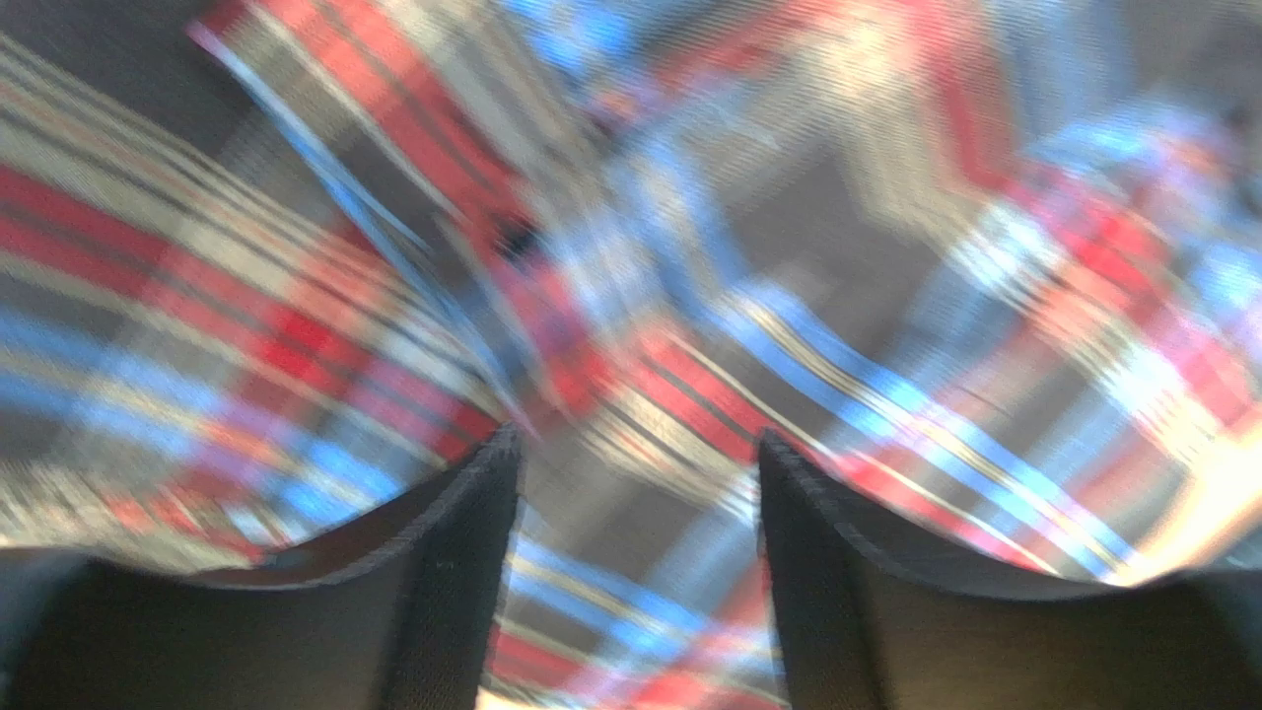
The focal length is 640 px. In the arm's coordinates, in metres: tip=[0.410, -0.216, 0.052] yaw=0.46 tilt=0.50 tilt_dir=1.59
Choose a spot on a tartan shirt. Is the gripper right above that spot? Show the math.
Tartan shirt: at (659, 225)
Spot straight below the gripper: (604, 366)
Gap right in the picture ≈ 0.015 m
Gap up in the picture ≈ 0.042 m
Picture right, in the arm's axes = (cos(yaw), sin(yaw)) = (cos(0.46), sin(0.46)) = (0.896, 0.444)
Picture up, in the arm's axes = (-sin(yaw), cos(yaw)) = (-0.444, 0.896)
Move = gap right × picture right + gap up × picture up = 0.015 × (0.896, 0.444) + 0.042 × (-0.444, 0.896) = (-0.005, 0.044) m
Goal = tip + move = (0.410, -0.216) + (-0.005, 0.044) = (0.405, -0.172) m
Length of the move = √((-0.005)² + 0.044²) = 0.044 m
Lined up (within 0.02 m)? 0.044 ≥ 0.02, so no
